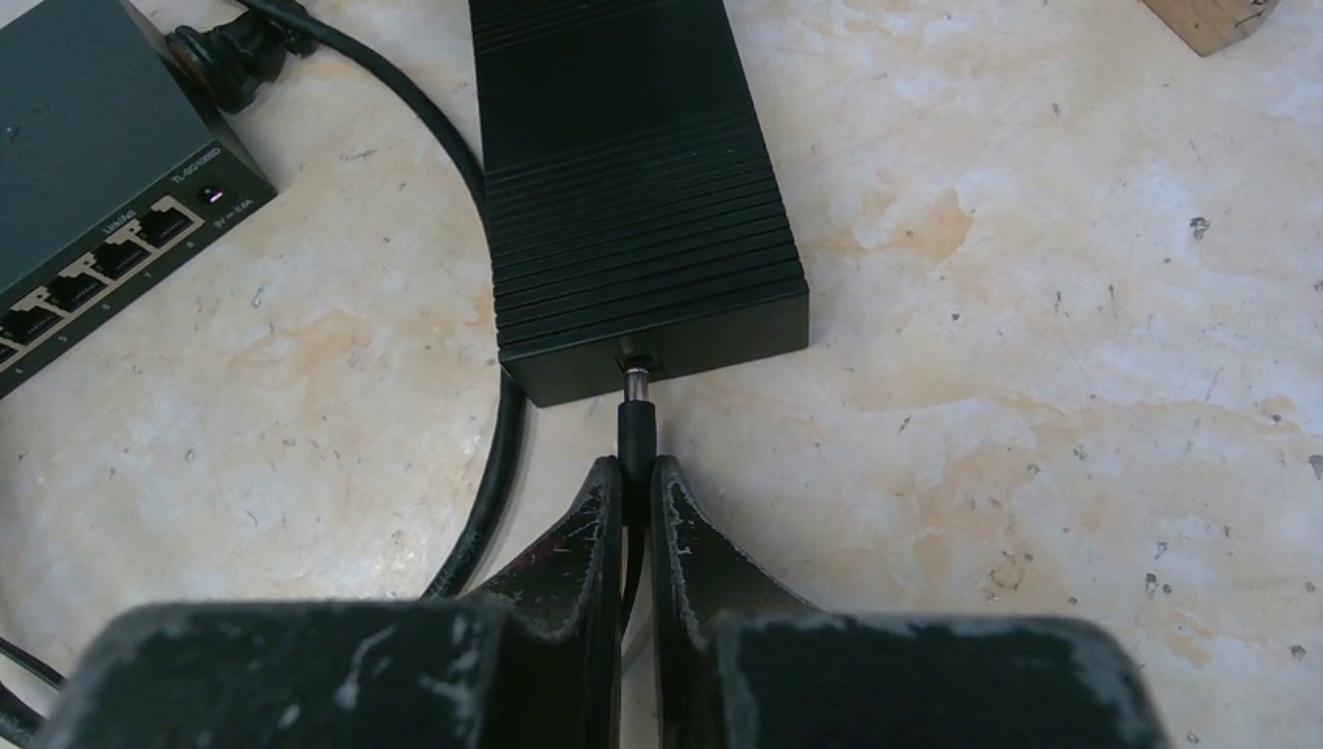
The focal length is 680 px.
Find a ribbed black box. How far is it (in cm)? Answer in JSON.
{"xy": [624, 172], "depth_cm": 15.3}
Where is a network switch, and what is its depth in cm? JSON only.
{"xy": [94, 172], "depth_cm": 18.3}
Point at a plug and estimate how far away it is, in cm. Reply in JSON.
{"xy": [637, 422], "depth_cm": 14.3}
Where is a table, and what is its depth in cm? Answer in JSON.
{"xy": [1014, 390], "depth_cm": 14.8}
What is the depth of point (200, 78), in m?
0.21
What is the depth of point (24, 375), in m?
0.19
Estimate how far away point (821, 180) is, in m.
0.17
